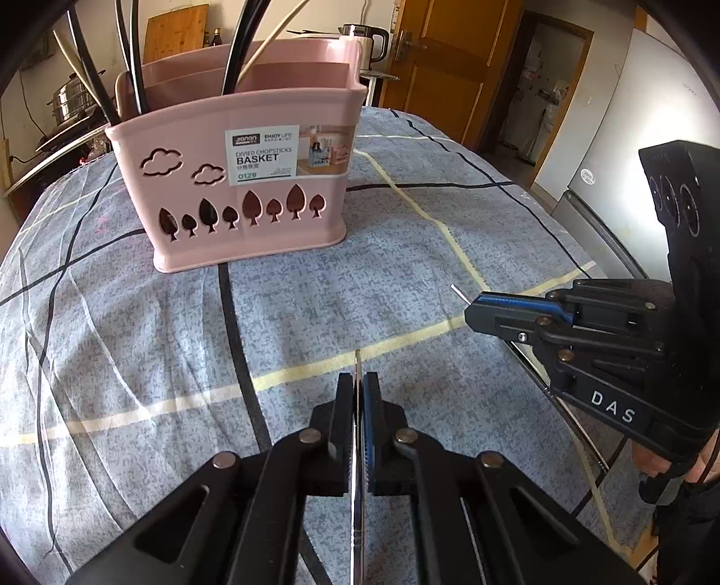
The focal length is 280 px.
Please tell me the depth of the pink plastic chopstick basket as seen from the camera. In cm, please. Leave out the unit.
13.0

